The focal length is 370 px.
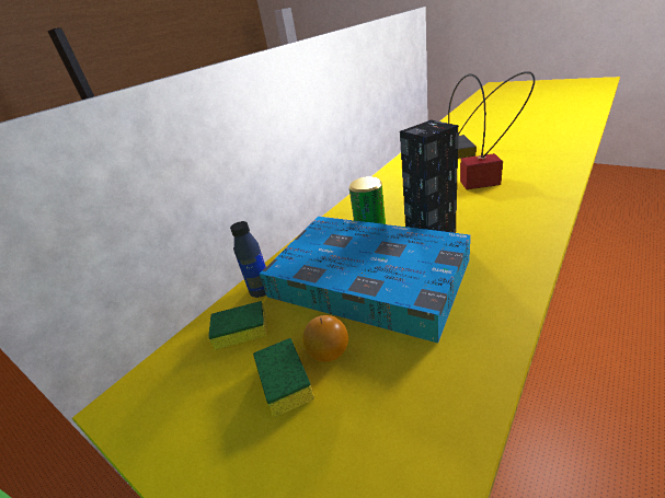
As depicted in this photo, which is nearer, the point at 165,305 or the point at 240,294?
the point at 240,294

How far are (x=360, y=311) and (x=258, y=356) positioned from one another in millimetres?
166

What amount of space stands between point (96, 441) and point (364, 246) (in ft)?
1.579

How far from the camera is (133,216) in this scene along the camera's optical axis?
0.835 meters

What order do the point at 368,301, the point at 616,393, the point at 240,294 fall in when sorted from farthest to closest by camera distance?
1. the point at 616,393
2. the point at 240,294
3. the point at 368,301

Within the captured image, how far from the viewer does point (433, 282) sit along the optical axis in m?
0.552

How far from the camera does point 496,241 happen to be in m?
0.705

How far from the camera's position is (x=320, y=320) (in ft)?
1.665

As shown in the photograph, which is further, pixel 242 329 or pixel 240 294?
pixel 240 294

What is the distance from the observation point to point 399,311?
0.528m

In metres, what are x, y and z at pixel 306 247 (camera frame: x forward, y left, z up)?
(0.689, 0.049, 0.002)

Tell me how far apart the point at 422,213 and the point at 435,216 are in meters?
0.025

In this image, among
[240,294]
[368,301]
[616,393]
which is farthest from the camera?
[616,393]

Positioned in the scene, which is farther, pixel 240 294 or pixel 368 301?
pixel 240 294

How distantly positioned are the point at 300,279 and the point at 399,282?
161mm

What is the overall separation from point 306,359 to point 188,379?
17.6 cm

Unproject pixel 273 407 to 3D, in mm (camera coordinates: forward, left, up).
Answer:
(458, 73, -197)

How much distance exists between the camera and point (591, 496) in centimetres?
103.1

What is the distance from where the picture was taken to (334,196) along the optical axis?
146.9 centimetres

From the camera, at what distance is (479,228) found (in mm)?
751

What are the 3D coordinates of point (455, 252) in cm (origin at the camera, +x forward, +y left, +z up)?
(60.6, -20.1, -0.5)

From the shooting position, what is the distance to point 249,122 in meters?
1.047

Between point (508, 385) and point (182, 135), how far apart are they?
0.852 metres
